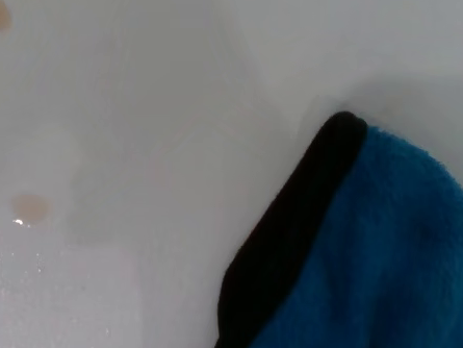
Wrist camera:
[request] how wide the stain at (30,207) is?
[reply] Something like 1.1 cm.
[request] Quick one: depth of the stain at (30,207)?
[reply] Roughly 20.3 cm.
